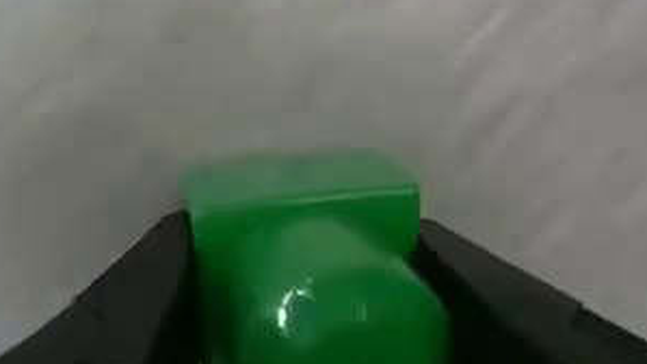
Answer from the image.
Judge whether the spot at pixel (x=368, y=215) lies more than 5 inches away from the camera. No.
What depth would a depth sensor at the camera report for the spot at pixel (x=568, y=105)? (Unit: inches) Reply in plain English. The estimated depth of the spot at pixel (x=568, y=105) from the camera is 4.9 inches.
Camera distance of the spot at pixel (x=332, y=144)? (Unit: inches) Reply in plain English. The z-distance from the camera to the spot at pixel (x=332, y=144) is 4.4 inches.
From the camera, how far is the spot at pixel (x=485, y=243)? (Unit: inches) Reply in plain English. The spot at pixel (x=485, y=243) is at a depth of 5.0 inches.
